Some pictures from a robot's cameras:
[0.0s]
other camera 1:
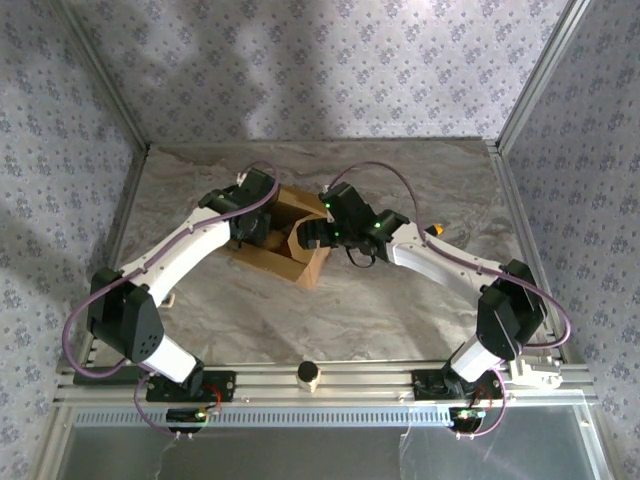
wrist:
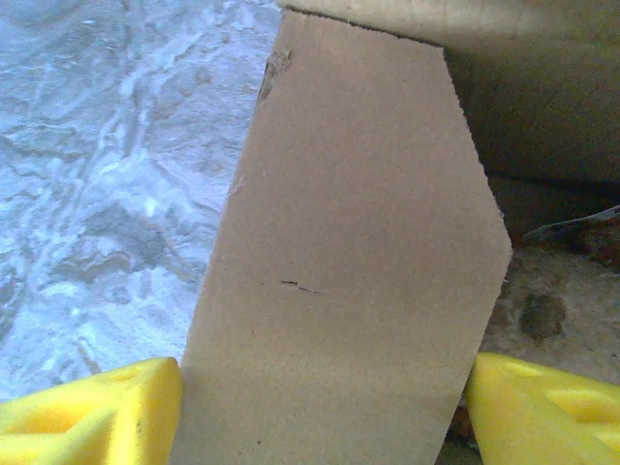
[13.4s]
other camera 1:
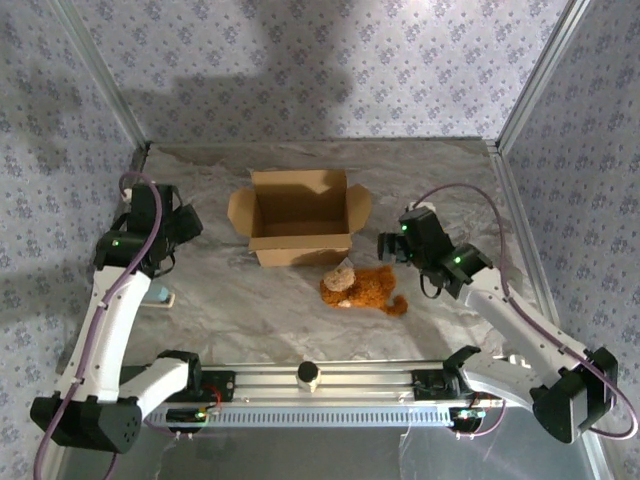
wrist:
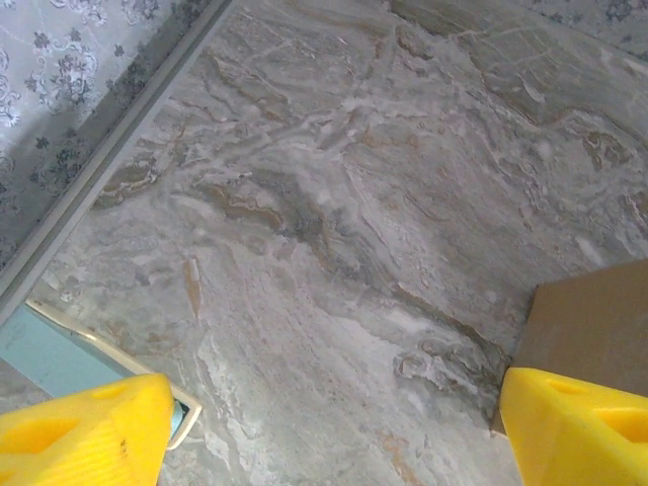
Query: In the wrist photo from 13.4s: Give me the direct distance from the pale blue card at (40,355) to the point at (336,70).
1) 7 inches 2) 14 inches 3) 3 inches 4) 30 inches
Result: 2
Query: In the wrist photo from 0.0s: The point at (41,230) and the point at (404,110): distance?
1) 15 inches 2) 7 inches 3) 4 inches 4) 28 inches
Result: 1
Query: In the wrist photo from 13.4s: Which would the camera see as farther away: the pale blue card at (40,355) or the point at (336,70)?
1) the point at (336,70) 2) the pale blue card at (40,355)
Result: 1
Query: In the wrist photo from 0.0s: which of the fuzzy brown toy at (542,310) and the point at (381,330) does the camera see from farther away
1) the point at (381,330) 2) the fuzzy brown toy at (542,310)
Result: 2
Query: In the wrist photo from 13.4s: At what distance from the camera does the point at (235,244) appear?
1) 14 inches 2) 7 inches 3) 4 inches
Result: 1
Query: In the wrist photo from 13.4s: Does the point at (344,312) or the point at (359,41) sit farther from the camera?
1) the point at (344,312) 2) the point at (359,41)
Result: 2
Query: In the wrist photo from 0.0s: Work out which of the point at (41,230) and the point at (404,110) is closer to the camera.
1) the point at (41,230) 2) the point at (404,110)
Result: 2
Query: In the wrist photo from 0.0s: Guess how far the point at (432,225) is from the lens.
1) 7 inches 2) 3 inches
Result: 2
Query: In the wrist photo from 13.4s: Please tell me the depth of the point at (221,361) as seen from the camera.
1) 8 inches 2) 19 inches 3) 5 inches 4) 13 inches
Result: 4
